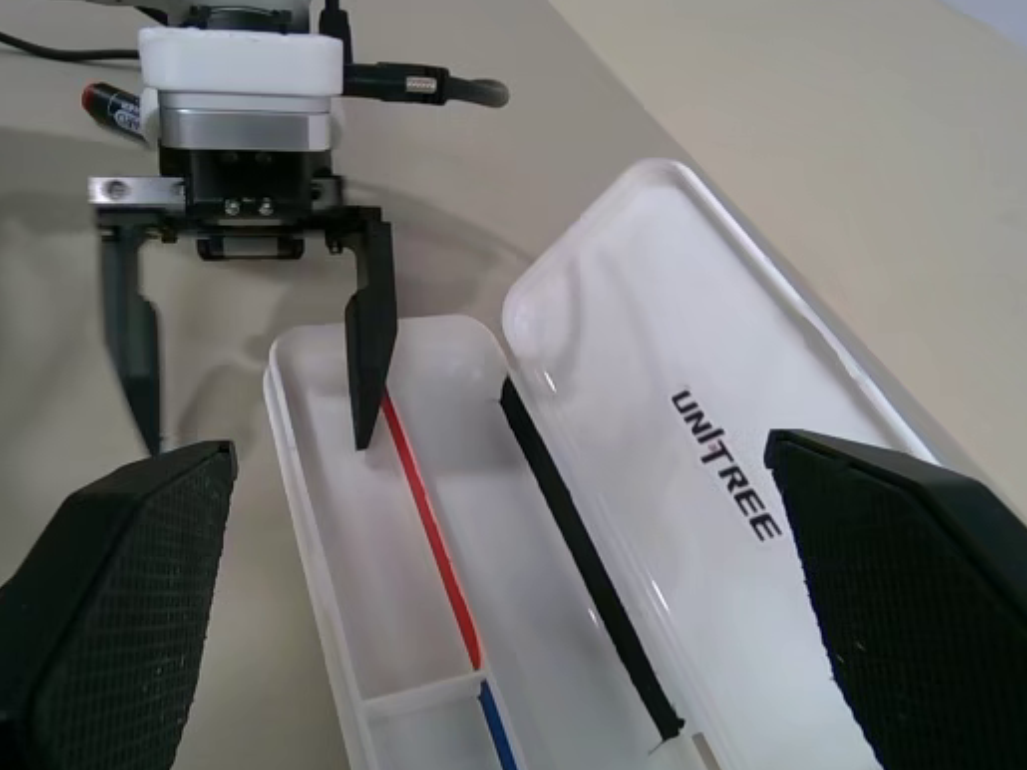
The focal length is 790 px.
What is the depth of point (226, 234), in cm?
26.1
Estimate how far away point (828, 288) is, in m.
0.39
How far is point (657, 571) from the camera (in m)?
0.23
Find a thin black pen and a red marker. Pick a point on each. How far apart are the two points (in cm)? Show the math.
Thin black pen: at (591, 561), depth ≈ 26.3 cm
Red marker: at (116, 112), depth ≈ 36.9 cm
Gap across the image ≈ 27.9 cm
Depth gap = 36.9 − 26.3 = 10.6 cm
Total distance = √(gap across the image² + depth gap²) = √(27.9² + 10.6²) = 29.8 cm
